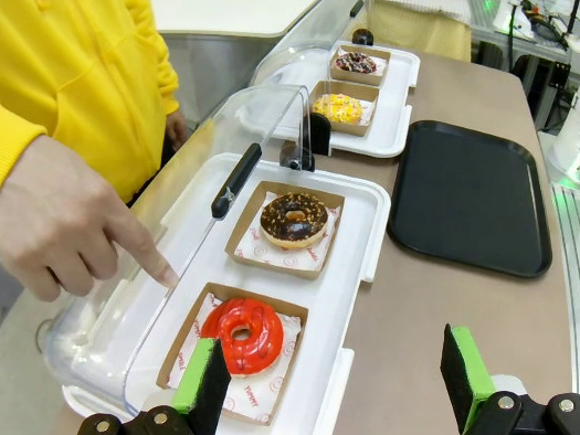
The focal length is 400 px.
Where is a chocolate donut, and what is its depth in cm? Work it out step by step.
Location: (294, 220)
Opposite edges: (260, 220), (327, 220)
Size in pixels = 327 − 260 = 67 px
Real size ≈ 9.3 cm
Depth = focal length × real size ÷ size in pixels = 400 × 9.3 ÷ 67 = 55.5 cm
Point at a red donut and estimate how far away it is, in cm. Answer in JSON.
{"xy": [252, 353], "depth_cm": 40.8}
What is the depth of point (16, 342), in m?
1.360
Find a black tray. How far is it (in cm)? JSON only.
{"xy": [468, 201], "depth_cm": 62.1}
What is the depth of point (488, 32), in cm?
172.0
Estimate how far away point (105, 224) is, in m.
0.244
